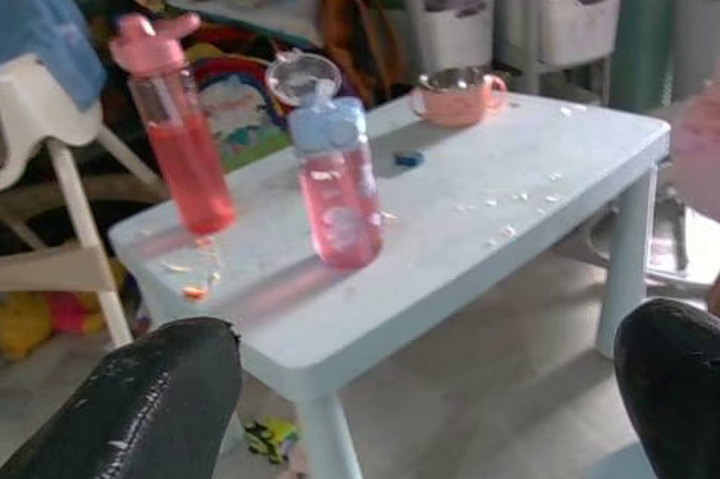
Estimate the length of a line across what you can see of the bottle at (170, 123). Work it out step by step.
True span ≈ 25.2 cm
Endpoints: (153, 27), (190, 231)
Apparent span = sqrt((190 - 153)^2 + (231 - 27)^2) = 207 px
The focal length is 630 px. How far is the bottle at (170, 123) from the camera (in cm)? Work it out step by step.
Depth = focal length * true span / apparent span = 630 * 25.2 / 207 = 76.7 cm
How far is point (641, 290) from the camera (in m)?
1.07
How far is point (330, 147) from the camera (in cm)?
63.8
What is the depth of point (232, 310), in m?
0.69
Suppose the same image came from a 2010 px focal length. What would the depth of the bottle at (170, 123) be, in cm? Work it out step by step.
Depth = focal length * true span / apparent span = 2010 * 25.2 / 207 = 244.7 cm
